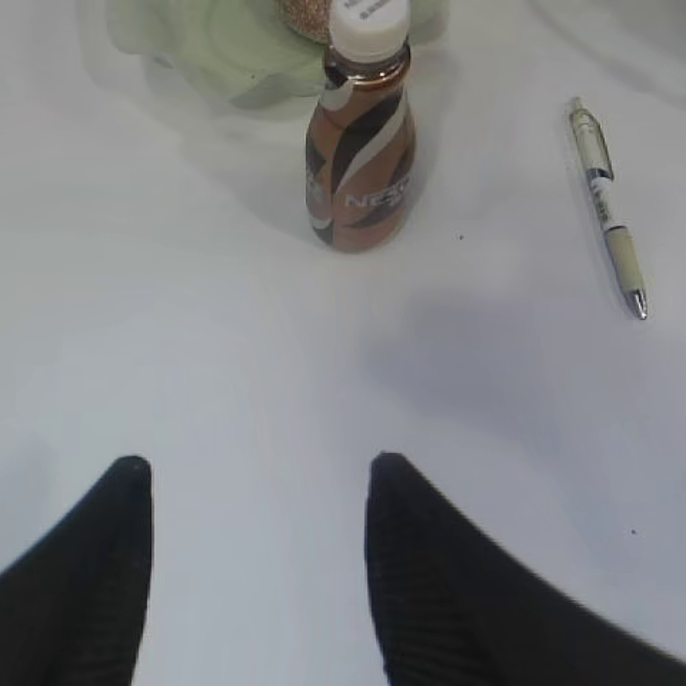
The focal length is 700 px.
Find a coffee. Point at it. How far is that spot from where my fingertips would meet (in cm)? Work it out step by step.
Where the fingertips would meet: at (258, 504), depth: about 12.0 cm
Coffee: at (362, 155), depth: about 33.4 cm
Ahead = object depth - fingertip depth = 33.4 - 12.0 = 21.4 cm
Right of the fingertips: about 5.3 cm
Down from the fingertips: about -11.0 cm
Total distance = sqrt(ahead^2 + right^2 + down^2) = sqrt(21.4^2 + 5.3^2 + (-11.0)^2) = 24.6 cm
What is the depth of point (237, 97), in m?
0.472
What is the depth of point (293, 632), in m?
0.351
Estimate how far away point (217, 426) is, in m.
0.392
